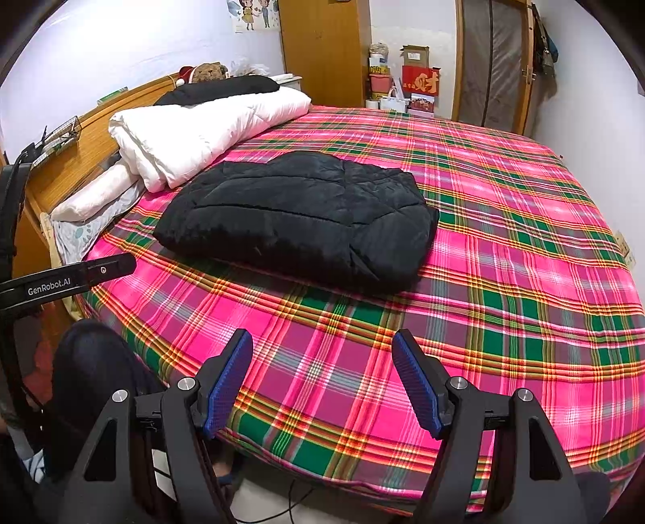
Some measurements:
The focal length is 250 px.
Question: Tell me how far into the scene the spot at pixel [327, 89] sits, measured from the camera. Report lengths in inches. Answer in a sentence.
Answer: The distance from the camera to the spot at pixel [327, 89] is 78.4in.

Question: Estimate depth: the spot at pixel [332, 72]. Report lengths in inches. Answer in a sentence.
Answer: The spot at pixel [332, 72] sits 72.2in from the camera.

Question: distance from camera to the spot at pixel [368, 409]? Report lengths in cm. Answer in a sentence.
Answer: Seen from the camera, the spot at pixel [368, 409] lies at a depth of 25.0cm.

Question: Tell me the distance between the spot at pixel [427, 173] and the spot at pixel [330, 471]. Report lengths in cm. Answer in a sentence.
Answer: The distance from the spot at pixel [427, 173] to the spot at pixel [330, 471] is 67.9cm.

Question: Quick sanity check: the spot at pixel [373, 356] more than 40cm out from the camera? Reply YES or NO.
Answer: NO

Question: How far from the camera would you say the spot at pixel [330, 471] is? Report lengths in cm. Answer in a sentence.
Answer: Along the camera's viewing axis, the spot at pixel [330, 471] is 20.5cm out.

